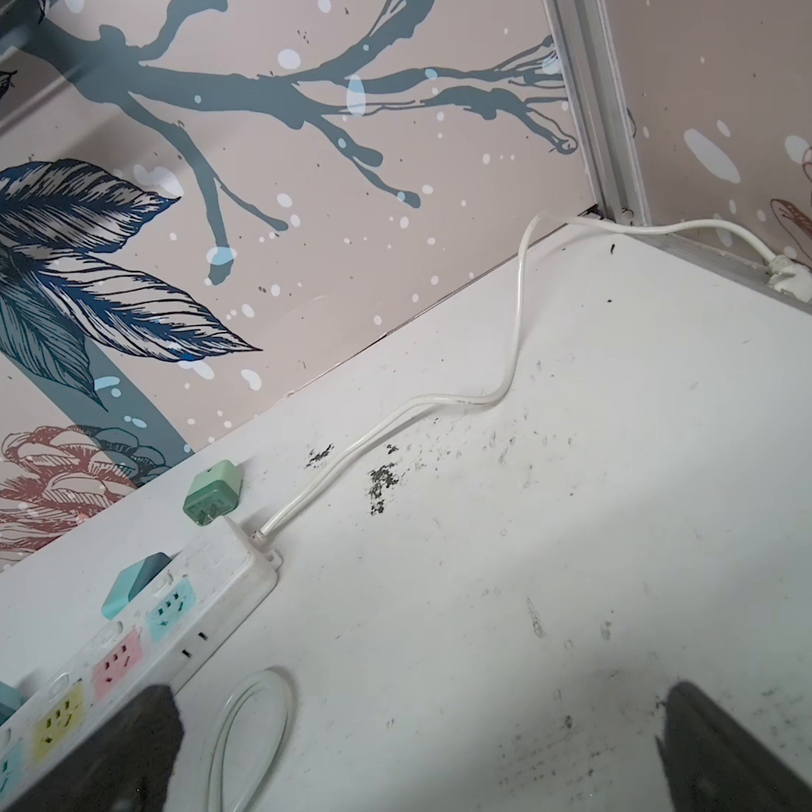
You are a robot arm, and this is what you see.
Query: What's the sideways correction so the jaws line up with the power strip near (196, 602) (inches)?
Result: Left by 5.6 inches
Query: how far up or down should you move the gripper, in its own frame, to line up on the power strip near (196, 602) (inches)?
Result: Down by 6.0 inches
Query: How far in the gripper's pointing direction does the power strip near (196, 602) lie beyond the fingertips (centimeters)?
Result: 17.6 centimeters
